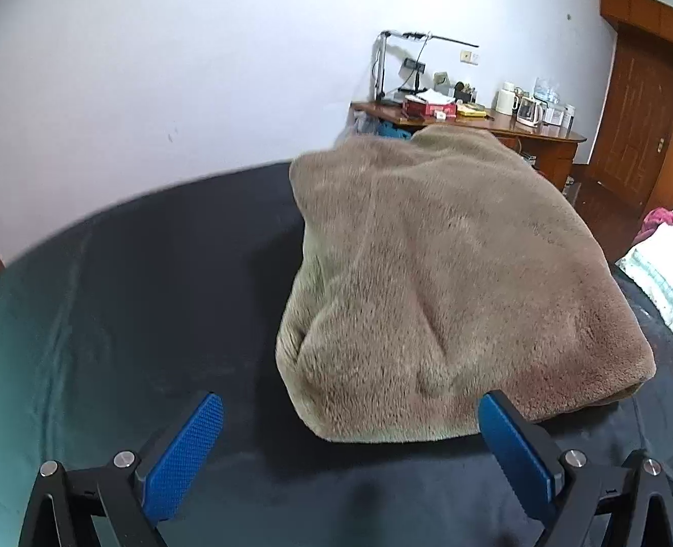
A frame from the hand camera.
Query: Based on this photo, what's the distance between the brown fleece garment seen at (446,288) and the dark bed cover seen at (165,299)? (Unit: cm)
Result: 25.5
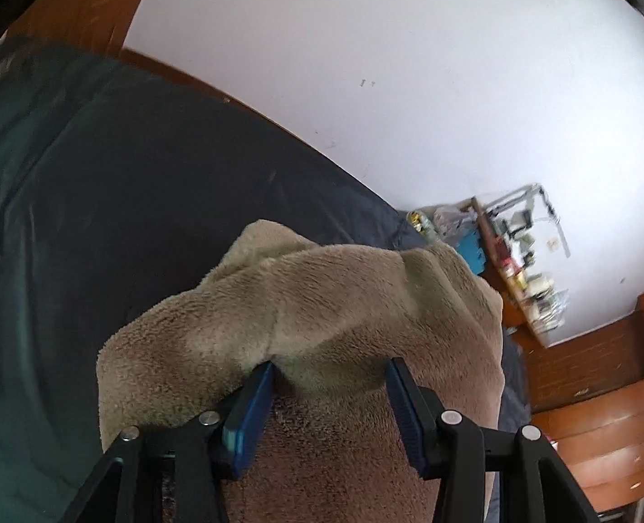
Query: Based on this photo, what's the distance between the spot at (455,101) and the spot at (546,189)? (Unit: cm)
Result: 85.7
